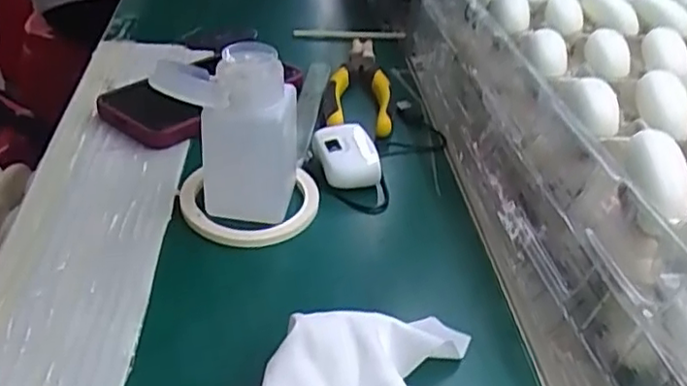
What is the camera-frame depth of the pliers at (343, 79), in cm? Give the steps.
Opposite edges: (355, 38), (384, 138)
Real size parallel to the image plane ≈ 9.2 cm
Size in the image = √((384 - 355)² + (138 - 38)²) = 104 px
Focal length ≈ 660 px
Distance from the camera = focal length × real size / size in the image = 660 × 9.2 / 104 = 58.4 cm
